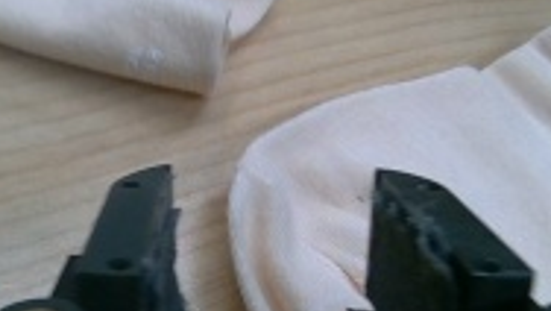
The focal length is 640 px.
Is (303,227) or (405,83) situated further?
(405,83)

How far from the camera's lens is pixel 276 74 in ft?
0.57

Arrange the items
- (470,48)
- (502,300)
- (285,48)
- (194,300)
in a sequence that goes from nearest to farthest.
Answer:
1. (502,300)
2. (194,300)
3. (285,48)
4. (470,48)

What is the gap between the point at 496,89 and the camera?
19.8cm

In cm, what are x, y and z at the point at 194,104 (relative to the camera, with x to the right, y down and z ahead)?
(-2.0, -1.2, 15.6)

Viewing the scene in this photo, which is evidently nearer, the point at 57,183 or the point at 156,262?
the point at 156,262

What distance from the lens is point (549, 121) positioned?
0.647ft

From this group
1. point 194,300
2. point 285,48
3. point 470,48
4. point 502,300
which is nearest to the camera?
point 502,300

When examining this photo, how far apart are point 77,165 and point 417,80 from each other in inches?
3.96

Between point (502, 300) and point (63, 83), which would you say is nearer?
point (502, 300)

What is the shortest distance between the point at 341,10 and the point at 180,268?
106 mm

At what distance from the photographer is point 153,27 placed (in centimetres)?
13.9

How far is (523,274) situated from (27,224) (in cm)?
9.0

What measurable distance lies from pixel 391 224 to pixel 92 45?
0.08 meters

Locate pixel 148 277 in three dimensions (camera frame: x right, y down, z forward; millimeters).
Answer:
(-15, 15, 74)

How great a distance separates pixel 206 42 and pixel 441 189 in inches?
2.53

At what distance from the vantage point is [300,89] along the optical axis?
17.3cm

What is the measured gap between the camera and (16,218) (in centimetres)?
12.1

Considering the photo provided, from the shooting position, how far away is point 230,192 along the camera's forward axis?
13.0cm

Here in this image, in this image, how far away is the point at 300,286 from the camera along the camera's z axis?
11.6 cm

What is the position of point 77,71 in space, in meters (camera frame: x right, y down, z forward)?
(-0.047, -0.020, 0.148)

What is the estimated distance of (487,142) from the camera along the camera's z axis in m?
0.18
